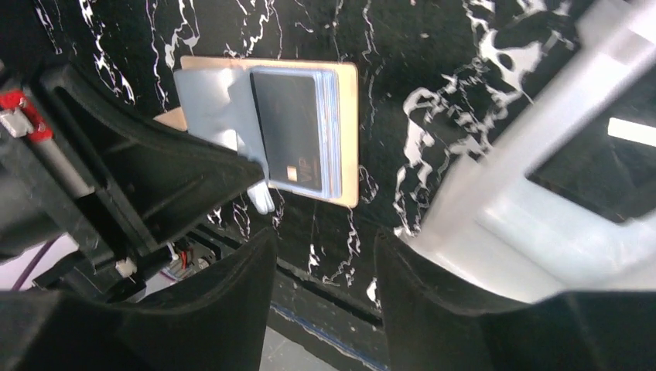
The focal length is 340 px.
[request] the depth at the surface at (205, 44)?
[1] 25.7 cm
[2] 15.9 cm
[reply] [1] 25.7 cm
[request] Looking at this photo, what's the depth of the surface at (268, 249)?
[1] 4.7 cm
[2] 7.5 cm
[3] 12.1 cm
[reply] [3] 12.1 cm
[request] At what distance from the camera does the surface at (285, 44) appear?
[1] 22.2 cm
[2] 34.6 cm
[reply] [1] 22.2 cm
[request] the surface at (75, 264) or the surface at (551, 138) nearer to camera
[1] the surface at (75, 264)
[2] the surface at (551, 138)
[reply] [2] the surface at (551, 138)
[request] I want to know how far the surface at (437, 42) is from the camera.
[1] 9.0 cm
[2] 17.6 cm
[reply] [2] 17.6 cm
